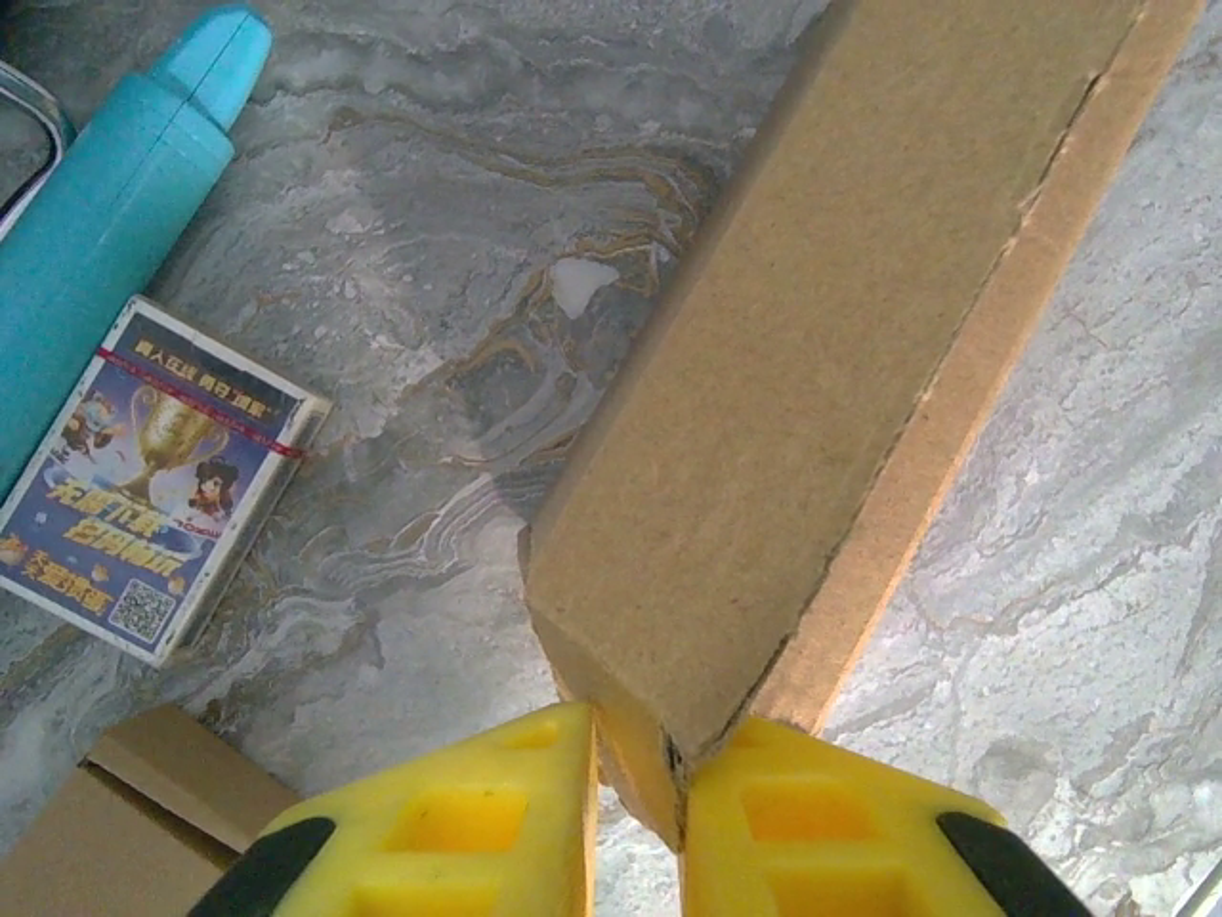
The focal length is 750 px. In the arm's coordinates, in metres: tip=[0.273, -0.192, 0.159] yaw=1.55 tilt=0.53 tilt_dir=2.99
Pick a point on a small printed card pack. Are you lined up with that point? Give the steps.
Small printed card pack: at (155, 480)
Spot straight below the gripper: (597, 605)
Error right in the image ≈ -0.126 m
Error up in the image ≈ 0.037 m
Image right, in the arm's axes = (cos(yaw), sin(yaw)) = (cos(1.55), sin(1.55)) = (0.021, 1.000)
Image up, in the arm's axes = (-sin(yaw), cos(yaw)) = (-1.000, 0.021)
Move = error right × image right + error up × image up = -0.126 × (0.021, 1.000) + 0.037 × (-1.000, 0.021) = (-0.040, -0.125) m
Goal = tip + move = (0.273, -0.192) + (-0.040, -0.125) = (0.233, -0.317) m
Length of the move = √((-0.040)² + (-0.125)²) = 0.131 m
Lined up (within 0.02 m)? 0.131 ≥ 0.02, so no
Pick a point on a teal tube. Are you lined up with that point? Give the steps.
Teal tube: at (115, 182)
Spot straight below the gripper: (597, 605)
Error right in the image ≈ -0.132 m
Error up in the image ≈ 0.118 m
Image right, in the arm's axes = (cos(yaw), sin(yaw)) = (cos(1.55), sin(1.55)) = (0.021, 1.000)
Image up, in the arm's axes = (-sin(yaw), cos(yaw)) = (-1.000, 0.021)
Move = error right × image right + error up × image up = -0.132 × (0.021, 1.000) + 0.118 × (-1.000, 0.021) = (-0.121, -0.130) m
Goal = tip + move = (0.273, -0.192) + (-0.121, -0.130) = (0.152, -0.322) m
Length of the move = √((-0.121)² + (-0.130)²) = 0.178 m
Lined up (within 0.02 m)? 0.178 ≥ 0.02, so no
